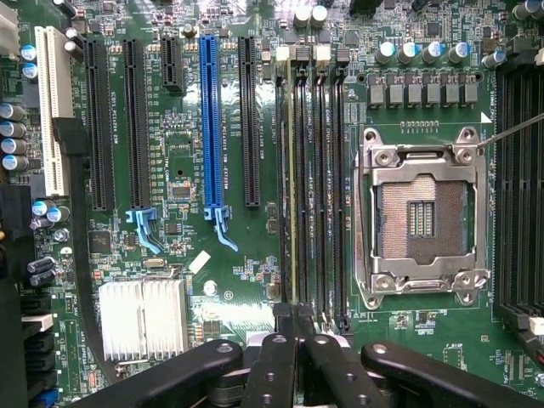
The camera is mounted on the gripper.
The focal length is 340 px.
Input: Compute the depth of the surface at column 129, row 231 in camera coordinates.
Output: 189 millimeters
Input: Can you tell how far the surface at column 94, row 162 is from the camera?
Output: 180 millimeters
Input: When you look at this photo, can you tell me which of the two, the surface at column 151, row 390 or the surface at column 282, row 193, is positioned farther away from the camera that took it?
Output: the surface at column 282, row 193
